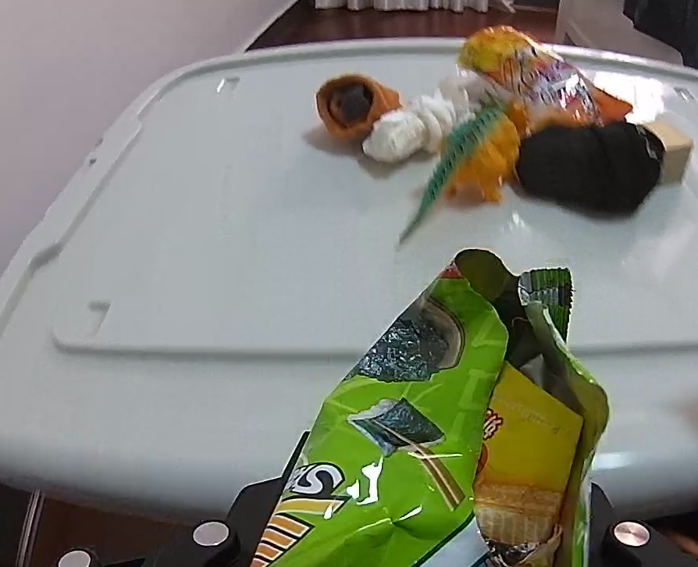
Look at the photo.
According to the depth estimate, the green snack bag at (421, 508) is 70 mm from the camera.
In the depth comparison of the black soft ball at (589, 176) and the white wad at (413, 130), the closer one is the black soft ball.
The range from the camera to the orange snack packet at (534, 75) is 301 mm.
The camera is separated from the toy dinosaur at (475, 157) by 244 mm.
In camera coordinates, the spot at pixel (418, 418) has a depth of 83 mm.
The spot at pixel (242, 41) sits 1288 mm from the camera.
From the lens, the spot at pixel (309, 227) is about 266 mm away.
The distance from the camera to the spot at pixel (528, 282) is 94 mm.
